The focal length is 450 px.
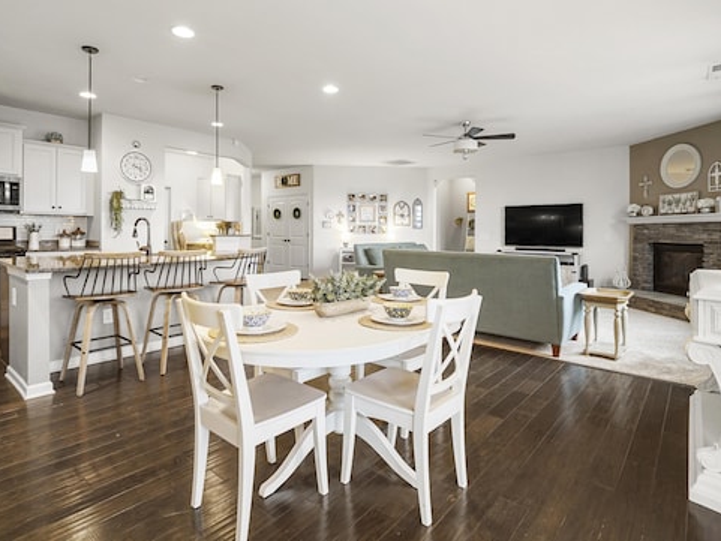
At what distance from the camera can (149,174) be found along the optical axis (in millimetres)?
5888

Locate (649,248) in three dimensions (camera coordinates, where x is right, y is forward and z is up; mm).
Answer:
(4686, 7348, 365)

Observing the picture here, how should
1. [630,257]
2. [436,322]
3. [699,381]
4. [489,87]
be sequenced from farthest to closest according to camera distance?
[630,257]
[489,87]
[699,381]
[436,322]

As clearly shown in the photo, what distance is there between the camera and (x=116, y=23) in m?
3.17

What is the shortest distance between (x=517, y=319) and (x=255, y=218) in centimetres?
804

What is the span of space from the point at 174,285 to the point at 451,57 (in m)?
3.24

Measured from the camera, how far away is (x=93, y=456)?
2273 mm

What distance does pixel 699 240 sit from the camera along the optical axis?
6.51 metres

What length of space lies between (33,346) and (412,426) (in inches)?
110

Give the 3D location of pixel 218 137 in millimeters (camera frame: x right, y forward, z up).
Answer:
(-2144, 6673, 2007)

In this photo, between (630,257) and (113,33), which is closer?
(113,33)

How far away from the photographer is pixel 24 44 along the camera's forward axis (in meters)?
3.50

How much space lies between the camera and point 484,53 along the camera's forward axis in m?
3.83

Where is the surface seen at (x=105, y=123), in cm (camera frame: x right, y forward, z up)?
(-316, 547, 182)

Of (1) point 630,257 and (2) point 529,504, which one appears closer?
(2) point 529,504

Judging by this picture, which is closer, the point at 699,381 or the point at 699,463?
the point at 699,463

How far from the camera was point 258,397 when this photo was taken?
6.21ft

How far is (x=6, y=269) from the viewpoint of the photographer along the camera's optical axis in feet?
11.4

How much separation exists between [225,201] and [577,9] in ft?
19.9

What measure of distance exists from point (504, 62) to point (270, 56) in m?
2.07

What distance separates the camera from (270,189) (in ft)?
34.6

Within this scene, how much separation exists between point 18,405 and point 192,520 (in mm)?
1943

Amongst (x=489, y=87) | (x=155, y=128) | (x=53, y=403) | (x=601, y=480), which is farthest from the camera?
(x=155, y=128)
